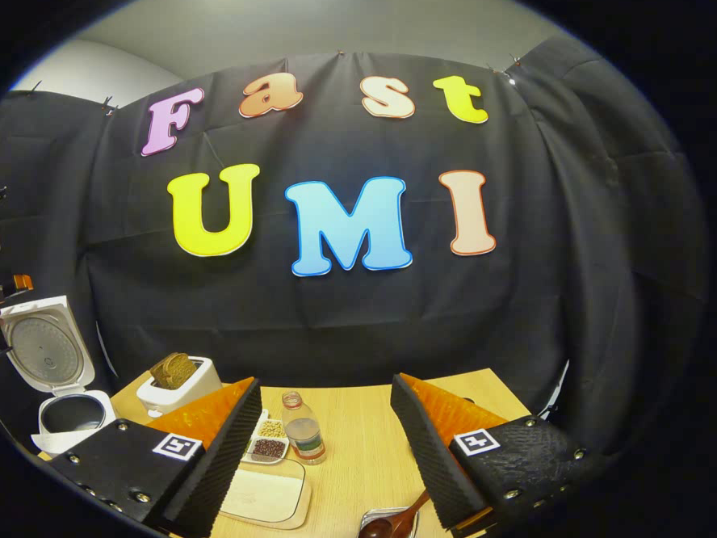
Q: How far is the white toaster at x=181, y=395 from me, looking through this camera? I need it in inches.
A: 14.2 in
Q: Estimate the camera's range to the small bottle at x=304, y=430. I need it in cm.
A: 33.9 cm
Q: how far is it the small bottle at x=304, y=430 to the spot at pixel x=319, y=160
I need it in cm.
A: 77.3 cm
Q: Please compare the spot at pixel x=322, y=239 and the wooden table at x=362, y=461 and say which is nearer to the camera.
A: the wooden table at x=362, y=461
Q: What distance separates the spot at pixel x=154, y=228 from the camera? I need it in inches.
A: 25.9 in
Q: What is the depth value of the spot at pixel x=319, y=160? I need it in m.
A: 0.720 m
